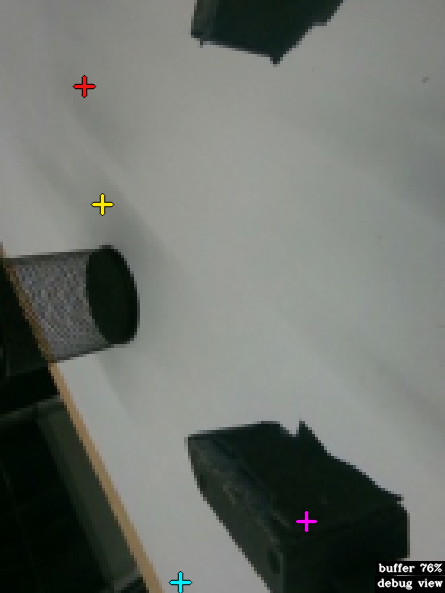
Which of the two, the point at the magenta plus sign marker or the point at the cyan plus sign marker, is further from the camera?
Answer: the point at the cyan plus sign marker
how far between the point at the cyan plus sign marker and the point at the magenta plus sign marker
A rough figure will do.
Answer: 14 in
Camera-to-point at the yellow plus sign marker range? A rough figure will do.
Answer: 13 in
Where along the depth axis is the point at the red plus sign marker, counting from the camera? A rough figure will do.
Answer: 13 in
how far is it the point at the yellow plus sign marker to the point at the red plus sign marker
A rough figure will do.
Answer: 4 in
